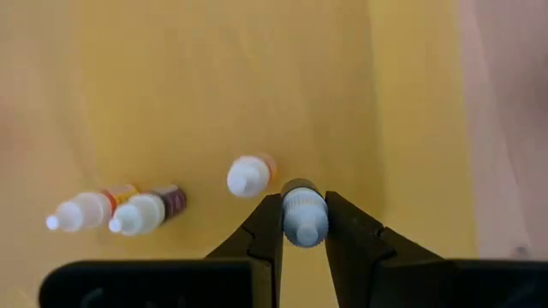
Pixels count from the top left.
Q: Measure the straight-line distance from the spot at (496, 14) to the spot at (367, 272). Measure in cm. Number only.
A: 14.9
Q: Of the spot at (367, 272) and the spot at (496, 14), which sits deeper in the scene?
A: spot at (496, 14)
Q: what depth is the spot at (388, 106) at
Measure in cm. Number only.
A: 14.3
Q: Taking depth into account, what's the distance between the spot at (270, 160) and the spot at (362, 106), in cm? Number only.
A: 5.7
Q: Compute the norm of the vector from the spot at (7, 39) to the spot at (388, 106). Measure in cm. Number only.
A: 23.1
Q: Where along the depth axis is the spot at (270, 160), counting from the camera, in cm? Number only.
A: 14.9
